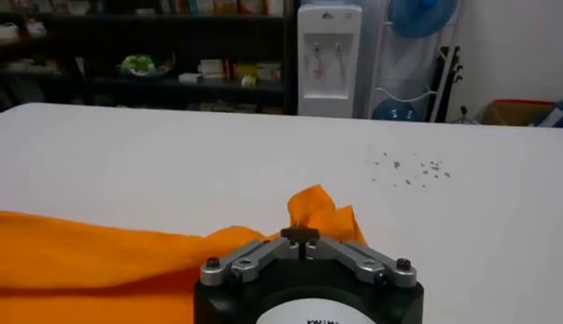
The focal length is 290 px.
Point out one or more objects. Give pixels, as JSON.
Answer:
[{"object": "bunched cloth", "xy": [321, 212]}]

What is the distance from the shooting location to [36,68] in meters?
2.137

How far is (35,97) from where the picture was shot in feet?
7.918

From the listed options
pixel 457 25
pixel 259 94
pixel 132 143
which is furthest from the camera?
pixel 259 94

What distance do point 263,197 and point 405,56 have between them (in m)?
1.657

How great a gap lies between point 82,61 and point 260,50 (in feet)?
4.125

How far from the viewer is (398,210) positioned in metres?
0.375

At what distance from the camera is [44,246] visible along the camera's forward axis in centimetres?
31.4

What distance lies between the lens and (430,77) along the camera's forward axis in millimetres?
1731

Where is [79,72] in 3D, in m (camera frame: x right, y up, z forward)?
(-1.278, 0.586, 1.796)

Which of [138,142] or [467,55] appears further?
[467,55]

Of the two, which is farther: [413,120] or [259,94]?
[259,94]

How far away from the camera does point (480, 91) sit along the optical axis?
1732mm

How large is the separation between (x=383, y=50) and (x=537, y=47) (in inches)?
31.55

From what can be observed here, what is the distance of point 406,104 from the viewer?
64.31 inches

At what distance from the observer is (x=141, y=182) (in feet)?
1.446

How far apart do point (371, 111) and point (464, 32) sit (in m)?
0.638

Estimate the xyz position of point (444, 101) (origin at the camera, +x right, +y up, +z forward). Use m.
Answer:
(0.941, 0.378, 1.683)
